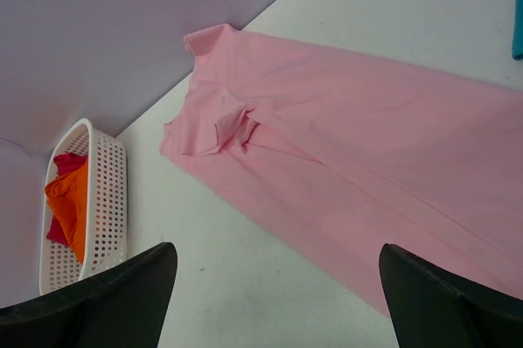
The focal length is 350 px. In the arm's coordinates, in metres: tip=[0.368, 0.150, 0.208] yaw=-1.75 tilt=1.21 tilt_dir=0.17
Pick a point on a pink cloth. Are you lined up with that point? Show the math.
Pink cloth: pixel (352, 153)
Spot straight below the gripper: (431, 261)
Offset right in the image ≈ -0.072 m
Offset up in the image ≈ 0.116 m
Image right, in the arm's axes = (cos(yaw), sin(yaw)) = (cos(-1.75), sin(-1.75)) = (-0.178, -0.984)
Image up, in the arm's axes = (-sin(yaw), cos(yaw)) = (0.984, -0.178)
Move = offset right · image right + offset up · image up = -0.072 · (-0.178, -0.984) + 0.116 · (0.984, -0.178) = (0.127, 0.050) m
Target = tip + move = (0.368, 0.150) + (0.127, 0.050) = (0.495, 0.200) m
Length of the move = √(0.127² + 0.050²) = 0.136 m
Lined up (within 0.02 m)? 0.136 ≥ 0.02, so no
